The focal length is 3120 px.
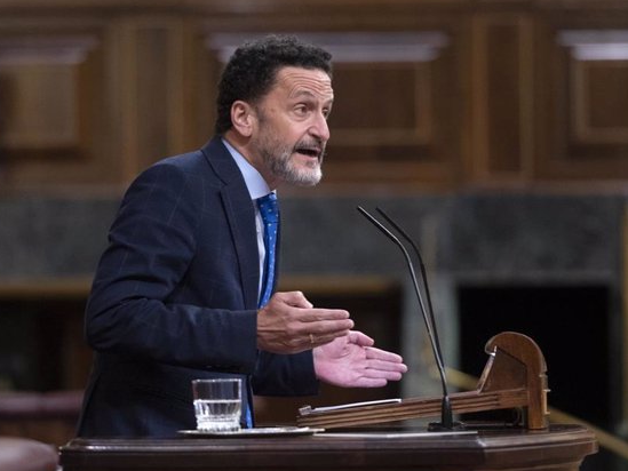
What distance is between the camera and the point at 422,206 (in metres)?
12.5

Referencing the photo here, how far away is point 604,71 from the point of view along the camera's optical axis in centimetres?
1293

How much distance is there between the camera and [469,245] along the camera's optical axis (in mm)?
12604

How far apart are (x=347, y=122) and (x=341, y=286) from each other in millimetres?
773

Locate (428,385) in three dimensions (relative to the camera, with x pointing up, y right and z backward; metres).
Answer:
(-0.50, 0.38, -10.45)

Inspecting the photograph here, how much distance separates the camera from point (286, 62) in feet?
17.2

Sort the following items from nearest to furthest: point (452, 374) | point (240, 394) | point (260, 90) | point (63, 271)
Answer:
point (240, 394)
point (260, 90)
point (452, 374)
point (63, 271)

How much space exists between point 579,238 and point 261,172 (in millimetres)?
7350

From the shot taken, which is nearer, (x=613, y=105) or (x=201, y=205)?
(x=201, y=205)

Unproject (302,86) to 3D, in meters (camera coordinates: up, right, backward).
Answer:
(0.25, -0.02, -5.22)

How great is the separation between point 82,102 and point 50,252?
666 mm

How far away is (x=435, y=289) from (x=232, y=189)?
23.5 feet

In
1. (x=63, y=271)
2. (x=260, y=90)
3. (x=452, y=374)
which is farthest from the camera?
(x=63, y=271)

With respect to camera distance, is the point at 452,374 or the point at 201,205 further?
the point at 452,374

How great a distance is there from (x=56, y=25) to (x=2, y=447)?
24.6 feet

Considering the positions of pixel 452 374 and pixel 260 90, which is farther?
pixel 452 374

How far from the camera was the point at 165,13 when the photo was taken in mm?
12848

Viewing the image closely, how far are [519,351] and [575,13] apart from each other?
8354mm

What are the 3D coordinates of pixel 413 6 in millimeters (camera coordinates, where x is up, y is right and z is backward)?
(943, 409, -12812)

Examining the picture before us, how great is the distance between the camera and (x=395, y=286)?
1248 cm

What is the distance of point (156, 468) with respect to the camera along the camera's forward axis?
387 centimetres

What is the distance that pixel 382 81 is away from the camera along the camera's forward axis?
508 inches

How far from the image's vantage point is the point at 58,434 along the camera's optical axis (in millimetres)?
7651
